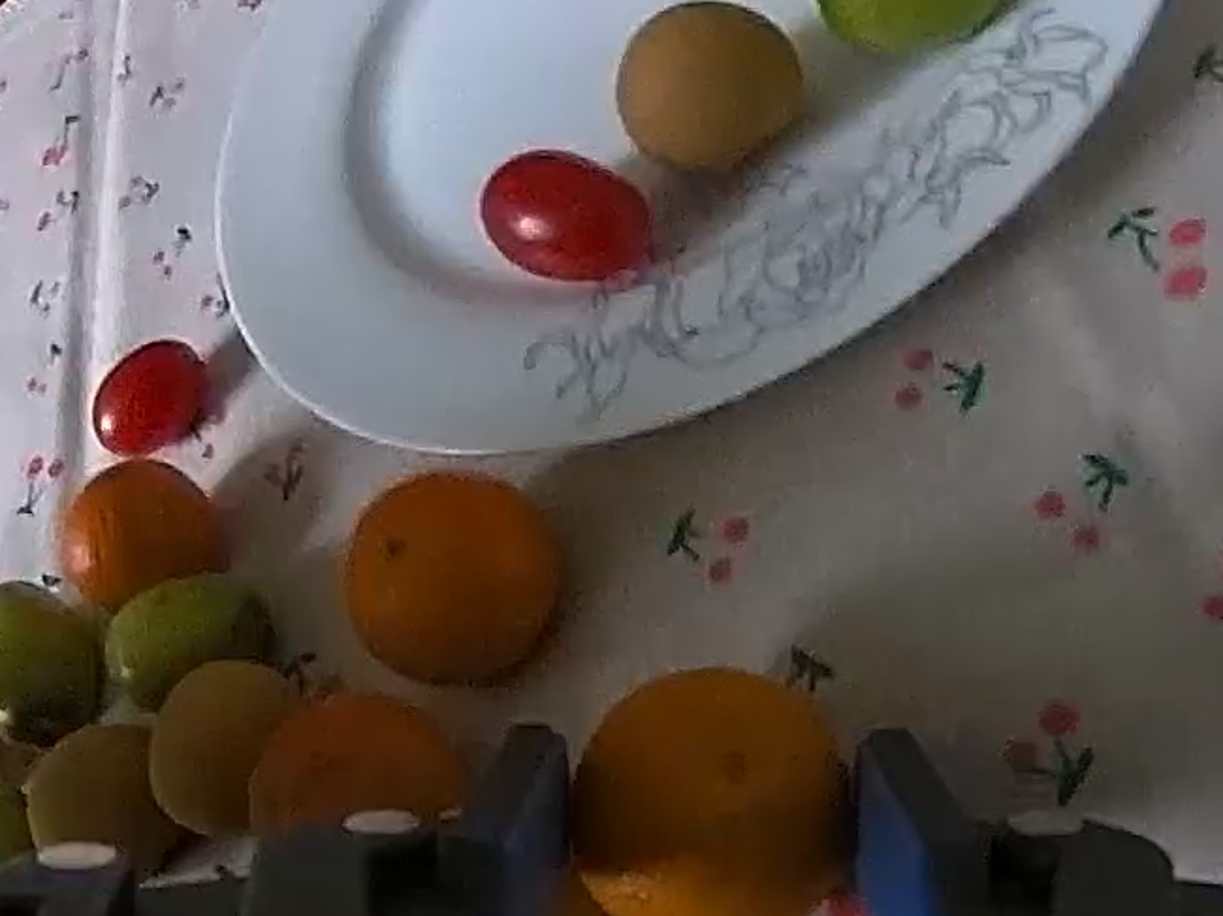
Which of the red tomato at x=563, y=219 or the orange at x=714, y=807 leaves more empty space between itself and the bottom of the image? The red tomato.
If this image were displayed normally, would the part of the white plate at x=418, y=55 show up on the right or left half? Left.
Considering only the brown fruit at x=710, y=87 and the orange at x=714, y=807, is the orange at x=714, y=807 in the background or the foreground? The foreground.
